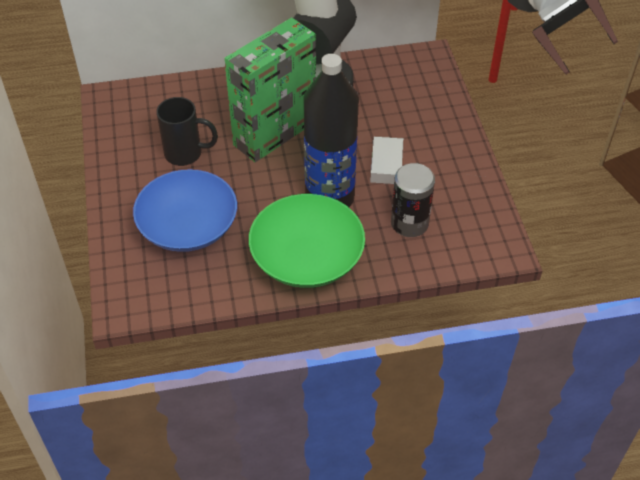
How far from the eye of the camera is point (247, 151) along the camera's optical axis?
175.3 cm

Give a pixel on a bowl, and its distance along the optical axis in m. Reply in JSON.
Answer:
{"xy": [185, 210], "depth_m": 1.681}

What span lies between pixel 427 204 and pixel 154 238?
0.461 m

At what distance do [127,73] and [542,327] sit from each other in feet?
4.025

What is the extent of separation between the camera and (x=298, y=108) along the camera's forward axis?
1.754 m

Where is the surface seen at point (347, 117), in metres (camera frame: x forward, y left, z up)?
(1.510, -0.043, 0.192)

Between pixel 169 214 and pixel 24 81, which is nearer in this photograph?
pixel 169 214

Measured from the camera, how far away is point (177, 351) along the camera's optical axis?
244.1 centimetres

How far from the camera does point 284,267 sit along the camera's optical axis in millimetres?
1603

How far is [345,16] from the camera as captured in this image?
1743 mm

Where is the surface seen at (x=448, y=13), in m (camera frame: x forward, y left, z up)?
(3.281, -0.437, 0.771)

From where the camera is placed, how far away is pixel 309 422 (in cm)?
114.4

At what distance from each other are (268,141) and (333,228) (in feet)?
0.731

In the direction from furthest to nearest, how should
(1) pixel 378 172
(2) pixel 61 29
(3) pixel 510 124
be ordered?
(2) pixel 61 29 → (3) pixel 510 124 → (1) pixel 378 172

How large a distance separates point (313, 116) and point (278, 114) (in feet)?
0.724

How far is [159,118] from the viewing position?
1678mm

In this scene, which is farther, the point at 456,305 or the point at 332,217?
the point at 456,305

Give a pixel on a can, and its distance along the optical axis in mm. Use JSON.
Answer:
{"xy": [412, 200], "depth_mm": 1569}

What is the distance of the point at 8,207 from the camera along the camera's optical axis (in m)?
1.744
